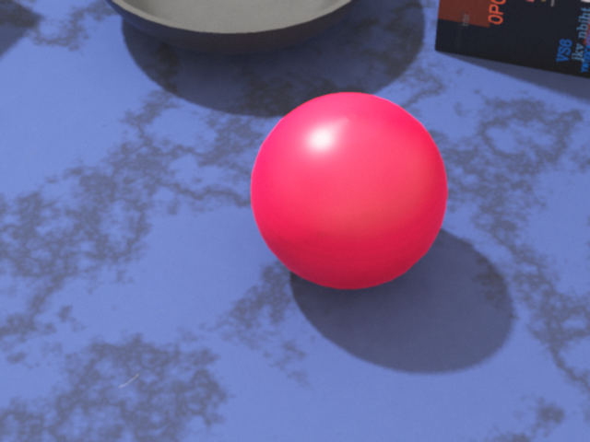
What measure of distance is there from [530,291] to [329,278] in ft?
0.251

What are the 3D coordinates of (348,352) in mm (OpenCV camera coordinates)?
(18, 44, 436)

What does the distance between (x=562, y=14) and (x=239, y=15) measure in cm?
13.8

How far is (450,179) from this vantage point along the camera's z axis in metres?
0.496

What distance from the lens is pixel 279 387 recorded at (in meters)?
0.426

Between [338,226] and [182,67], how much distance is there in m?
0.159

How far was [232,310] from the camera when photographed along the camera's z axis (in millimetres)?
449

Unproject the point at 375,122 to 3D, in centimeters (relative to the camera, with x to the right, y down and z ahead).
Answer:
(2.6, -3.2, 41.8)

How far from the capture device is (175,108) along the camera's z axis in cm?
52.5

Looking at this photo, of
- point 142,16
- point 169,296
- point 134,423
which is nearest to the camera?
point 134,423

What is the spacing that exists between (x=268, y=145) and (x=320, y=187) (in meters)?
0.029

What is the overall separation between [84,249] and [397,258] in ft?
0.390

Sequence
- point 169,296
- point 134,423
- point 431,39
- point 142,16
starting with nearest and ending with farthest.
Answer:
1. point 134,423
2. point 169,296
3. point 142,16
4. point 431,39

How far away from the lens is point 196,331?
1.452ft

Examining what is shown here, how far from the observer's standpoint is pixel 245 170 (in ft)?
1.636

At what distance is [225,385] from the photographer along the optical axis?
0.426 m

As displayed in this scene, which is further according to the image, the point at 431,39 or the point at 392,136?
the point at 431,39

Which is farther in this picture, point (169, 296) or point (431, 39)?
point (431, 39)

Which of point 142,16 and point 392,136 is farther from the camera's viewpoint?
point 142,16

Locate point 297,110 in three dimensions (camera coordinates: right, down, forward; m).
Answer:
(0.001, -0.037, 0.433)

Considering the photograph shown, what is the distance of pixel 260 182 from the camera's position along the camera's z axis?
0.428 m

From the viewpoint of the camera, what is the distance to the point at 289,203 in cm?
41.6

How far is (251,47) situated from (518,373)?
0.174 metres
